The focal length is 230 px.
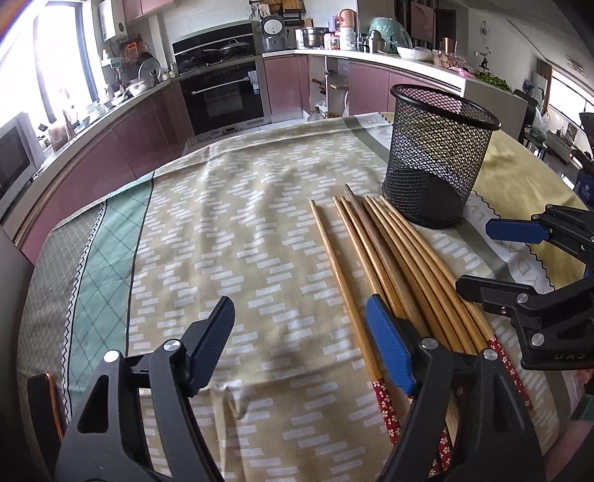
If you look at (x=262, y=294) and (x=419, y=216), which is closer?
(x=262, y=294)

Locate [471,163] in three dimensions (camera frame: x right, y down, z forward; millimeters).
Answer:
(122, -54, 119)

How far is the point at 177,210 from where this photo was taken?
20.9 cm

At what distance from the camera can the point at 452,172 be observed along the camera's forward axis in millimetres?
129

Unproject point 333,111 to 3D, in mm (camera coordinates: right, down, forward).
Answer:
(283, -1022, 1584)

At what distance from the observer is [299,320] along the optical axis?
0.13 m

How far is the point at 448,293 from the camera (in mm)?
119

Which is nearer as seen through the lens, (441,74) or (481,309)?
(481,309)

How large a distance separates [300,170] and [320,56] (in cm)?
178.0

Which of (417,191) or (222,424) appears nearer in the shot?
(222,424)

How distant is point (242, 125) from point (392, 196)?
238.6 centimetres

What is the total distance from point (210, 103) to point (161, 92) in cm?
59.9

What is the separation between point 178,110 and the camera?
1766mm

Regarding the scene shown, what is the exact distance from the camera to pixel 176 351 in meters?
0.07

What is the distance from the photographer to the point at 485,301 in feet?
0.29

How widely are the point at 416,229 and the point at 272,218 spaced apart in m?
0.12

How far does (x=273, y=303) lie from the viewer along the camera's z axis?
13.9 cm
